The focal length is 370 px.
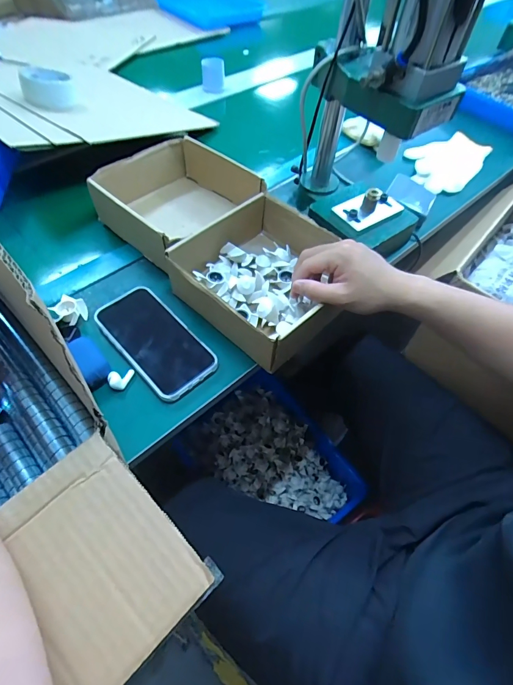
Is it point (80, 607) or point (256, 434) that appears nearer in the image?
point (80, 607)

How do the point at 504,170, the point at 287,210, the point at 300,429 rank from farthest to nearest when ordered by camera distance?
1. the point at 300,429
2. the point at 504,170
3. the point at 287,210

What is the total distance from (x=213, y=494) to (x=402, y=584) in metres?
0.263

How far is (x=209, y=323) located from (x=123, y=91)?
0.816m

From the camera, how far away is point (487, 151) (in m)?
0.778

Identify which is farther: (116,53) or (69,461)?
(116,53)

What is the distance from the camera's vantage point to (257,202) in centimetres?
54.1

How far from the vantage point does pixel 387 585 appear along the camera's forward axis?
0.438 m

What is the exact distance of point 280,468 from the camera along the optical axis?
958 mm

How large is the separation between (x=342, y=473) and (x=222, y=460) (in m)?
0.333

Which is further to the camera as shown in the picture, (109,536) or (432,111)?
(432,111)

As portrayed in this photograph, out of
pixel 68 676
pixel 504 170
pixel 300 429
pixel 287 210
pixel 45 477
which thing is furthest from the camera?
pixel 300 429

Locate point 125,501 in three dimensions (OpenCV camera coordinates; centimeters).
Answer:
(-9.7, 11.7, 27.3)

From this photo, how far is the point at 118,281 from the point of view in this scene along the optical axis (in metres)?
0.532

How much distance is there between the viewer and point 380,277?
16.21 inches

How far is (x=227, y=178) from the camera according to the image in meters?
0.615

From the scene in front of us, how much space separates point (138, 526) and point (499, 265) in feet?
2.483

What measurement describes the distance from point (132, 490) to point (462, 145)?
35.89 inches

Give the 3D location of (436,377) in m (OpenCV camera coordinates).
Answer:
(0.316, 0.061, 0.649)

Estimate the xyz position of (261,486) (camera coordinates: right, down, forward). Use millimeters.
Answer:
(13, 368, 948)

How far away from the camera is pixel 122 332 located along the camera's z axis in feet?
1.522

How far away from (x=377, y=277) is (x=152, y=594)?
1.162 ft

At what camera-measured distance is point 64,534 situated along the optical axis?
26.0cm
